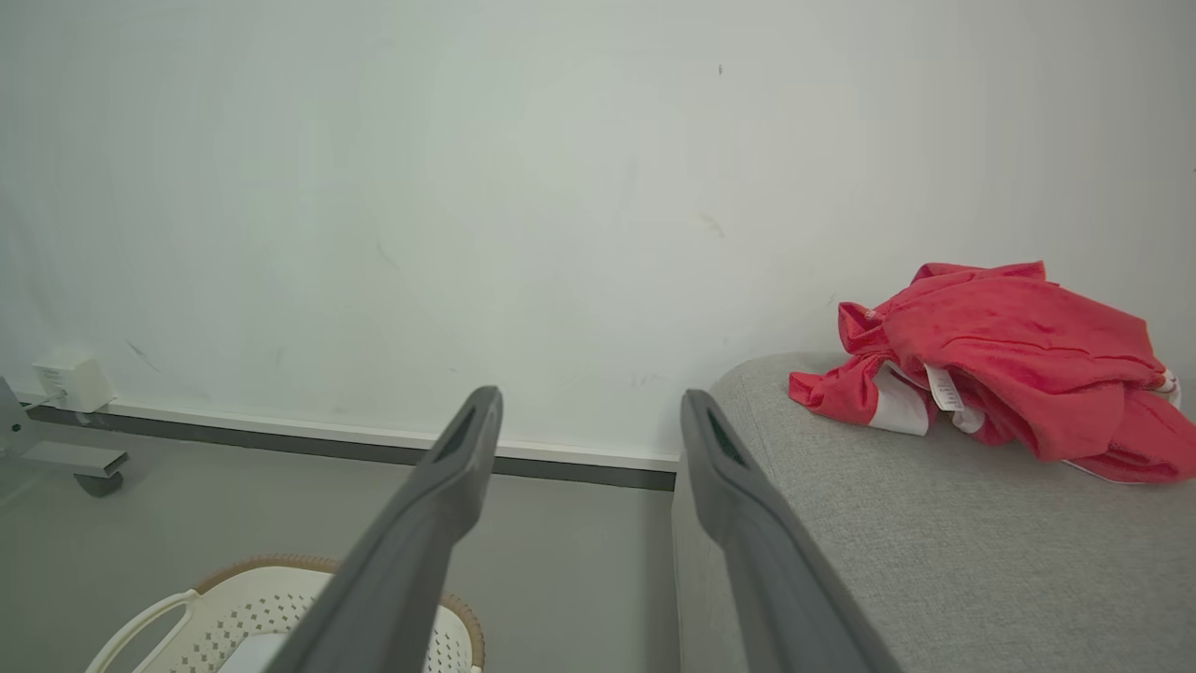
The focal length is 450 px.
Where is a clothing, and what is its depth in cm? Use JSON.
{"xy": [1000, 359], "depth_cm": 25.3}
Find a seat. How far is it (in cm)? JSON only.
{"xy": [933, 551], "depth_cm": 24.7}
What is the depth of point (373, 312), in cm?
65.4
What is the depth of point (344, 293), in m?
0.643
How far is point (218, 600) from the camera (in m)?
0.433
